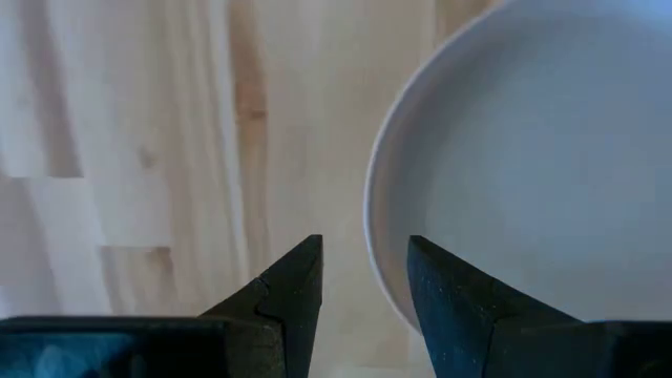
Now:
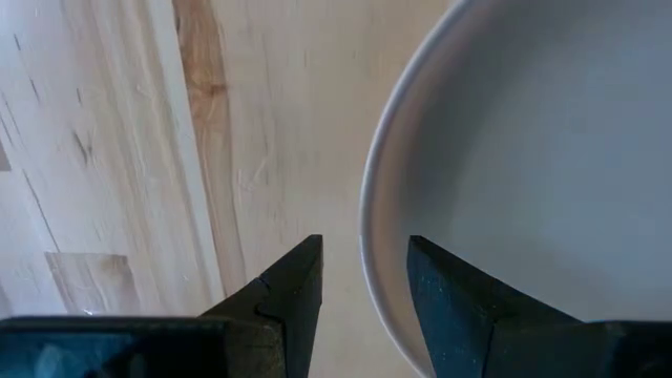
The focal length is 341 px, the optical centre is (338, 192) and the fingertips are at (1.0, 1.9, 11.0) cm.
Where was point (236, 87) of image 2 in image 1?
[272, 114]
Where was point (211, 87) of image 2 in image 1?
[253, 113]
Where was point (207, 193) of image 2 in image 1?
[243, 196]
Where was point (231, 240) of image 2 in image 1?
[260, 234]
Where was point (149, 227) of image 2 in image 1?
[193, 223]
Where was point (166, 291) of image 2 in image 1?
[201, 279]
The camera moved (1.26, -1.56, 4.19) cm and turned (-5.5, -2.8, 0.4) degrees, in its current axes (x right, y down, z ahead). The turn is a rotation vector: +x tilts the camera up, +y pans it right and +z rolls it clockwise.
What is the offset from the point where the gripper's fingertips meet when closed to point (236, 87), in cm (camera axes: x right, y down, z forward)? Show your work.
Match in image 1: (272, 114)
Lens distortion: small
Without the rotation = (272, 114) rotated by (5.5, 2.8, -0.4) degrees = (287, 80)
Disparity in x = 287 - 236 = 51 px
Pixels from centre = 287 - 338 = -51 px
Depth = (focal length × move right - pixels from centre × move ahead) / disparity = (341 × 1.26 - (-51) × 4.19) / 51 = (429.66 - (-213.69)) / 51 = 643.35 / 51 = 12.6 cm
Right of the camera = (x - centre x) × depth / focal length = (236 - 338) × 12.6 / 341 = -3.8 cm
Down from the camera = (y - centre y) × depth / focal length = (87 - 192) × 12.6 / 341 = -3.9 cm
Offset = (right, down, depth) - fingertips = (-3.8, -3.9, 12.6) - (1.0, 1.9, 11.0) = (-4.8, -5.8, 1.6) cm
Between the fingers? no
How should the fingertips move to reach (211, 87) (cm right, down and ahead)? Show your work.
Match in image 1: (253, 113)
Lens distortion: small
Without the rotation = (253, 113) rotated by (5.5, 2.8, -0.4) degrees = (268, 79)
Disparity in x = 268 - 211 = 57 px
Pixels from centre = 268 - 338 = -70 px
Depth = (focal length × move right - pixels from centre × move ahead) / disparity = (341 × 1.26 - (-70) × 4.19) / 57 = (429.66 - (-293.3)) / 57 = 722.96 / 57 = 12.7 cm
Right of the camera = (x - centre x) × depth / focal length = (211 - 338) × 12.7 / 341 = -4.7 cm
Down from the camera = (y - centre y) × depth / focal length = (87 - 192) × 12.7 / 341 = -3.9 cm
Offset = (right, down, depth) - fingertips = (-4.7, -3.9, 12.7) - (1.0, 1.9, 11.0) = (-5.7, -5.8, 1.7) cm
Between the fingers? no
